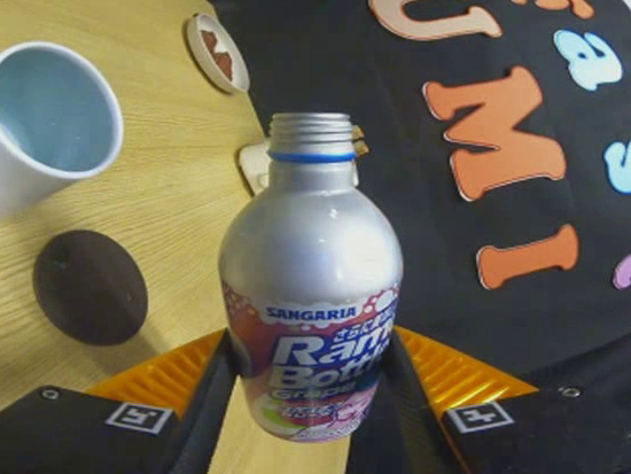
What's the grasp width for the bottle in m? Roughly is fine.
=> 0.06 meters
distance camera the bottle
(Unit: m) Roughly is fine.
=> 0.11 meters
